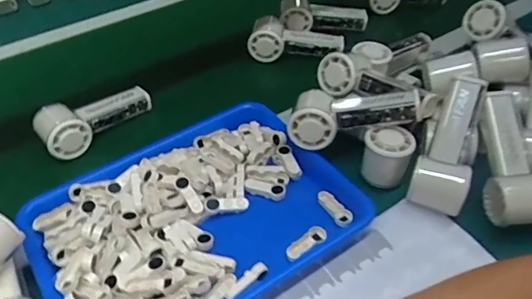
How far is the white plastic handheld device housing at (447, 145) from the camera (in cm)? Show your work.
Opposite edges: (469, 77), (432, 209)
Physical size ≈ 16.0 cm
Size in the image = √((469 − 432)² + (209 − 77)²) = 137 px
Focal length ≈ 460 px
Depth = focal length × physical size / size in the image = 460 × 16.0 / 137 = 53.7 cm
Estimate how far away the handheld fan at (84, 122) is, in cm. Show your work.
Opposite edges: (34, 131), (152, 106)
Physical size ≈ 16.8 cm
Size in the image = √((152 − 34)² + (131 − 106)²) = 121 px
Depth = focal length × physical size / size in the image = 460 × 16.8 / 121 = 63.9 cm
